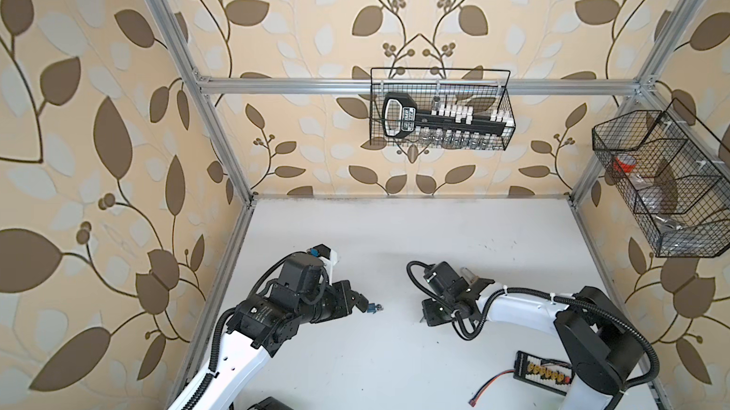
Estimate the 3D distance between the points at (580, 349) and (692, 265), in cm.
52.9
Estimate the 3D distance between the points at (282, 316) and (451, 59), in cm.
76.1
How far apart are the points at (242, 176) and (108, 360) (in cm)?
69.6
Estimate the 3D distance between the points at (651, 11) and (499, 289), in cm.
76.8
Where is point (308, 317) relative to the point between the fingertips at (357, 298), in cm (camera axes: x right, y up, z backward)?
-6.9, -0.3, 15.3
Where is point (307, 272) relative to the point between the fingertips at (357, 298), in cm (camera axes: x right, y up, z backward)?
-6.3, 7.8, 18.7
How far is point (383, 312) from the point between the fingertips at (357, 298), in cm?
22.7
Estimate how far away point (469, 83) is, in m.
0.920
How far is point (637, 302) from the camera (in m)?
0.977
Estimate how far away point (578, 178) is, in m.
1.194
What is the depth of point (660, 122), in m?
0.840
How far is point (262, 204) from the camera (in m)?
1.242
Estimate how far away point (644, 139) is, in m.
0.886
